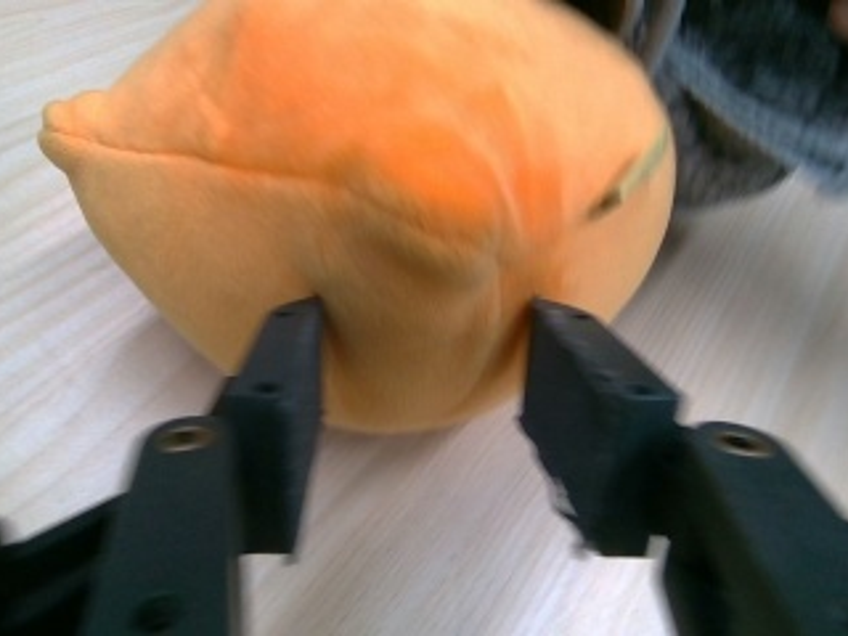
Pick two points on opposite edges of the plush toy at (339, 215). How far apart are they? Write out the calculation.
Real size ≈ 12.9 cm
Edge pixels: (86, 215), (666, 215)
Size in the image = 666 − 86 = 580 px
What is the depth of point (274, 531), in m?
0.078
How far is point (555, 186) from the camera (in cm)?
11.0
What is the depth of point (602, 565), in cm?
15.0
